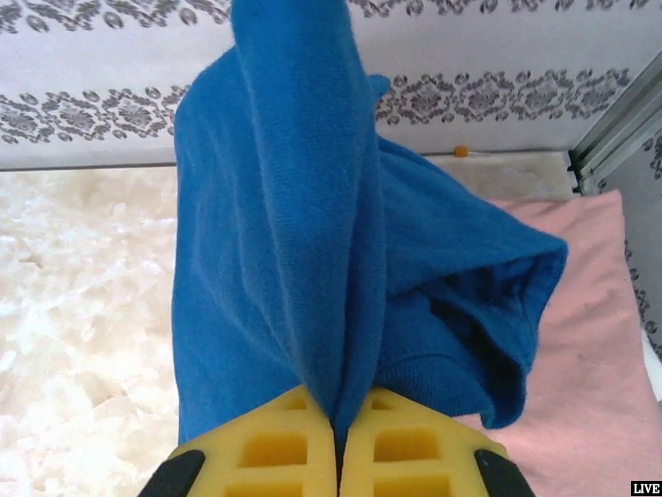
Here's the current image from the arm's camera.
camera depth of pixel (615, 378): 29.2 cm
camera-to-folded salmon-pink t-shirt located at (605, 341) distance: 30.3 cm
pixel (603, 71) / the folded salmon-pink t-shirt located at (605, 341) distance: 26.0 cm
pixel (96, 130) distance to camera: 43.2 cm
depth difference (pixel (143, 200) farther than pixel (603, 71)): 7.0 cm
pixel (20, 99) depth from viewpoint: 38.6 cm
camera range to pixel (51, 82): 36.8 cm
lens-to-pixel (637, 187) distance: 43.9 cm
